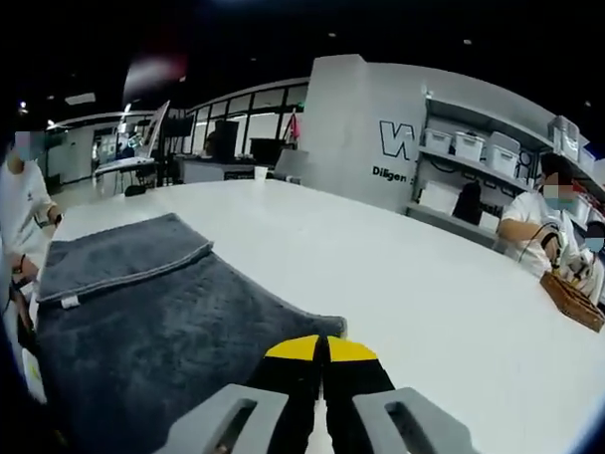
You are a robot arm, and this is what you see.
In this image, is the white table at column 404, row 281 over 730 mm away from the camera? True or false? False.
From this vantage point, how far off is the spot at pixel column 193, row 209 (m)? 0.537 m.
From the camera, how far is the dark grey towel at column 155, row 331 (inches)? 6.0 in.
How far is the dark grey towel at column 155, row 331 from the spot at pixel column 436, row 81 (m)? 3.119 m.
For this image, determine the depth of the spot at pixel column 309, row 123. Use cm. 267.6 cm.
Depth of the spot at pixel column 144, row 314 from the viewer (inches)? 6.6 in.
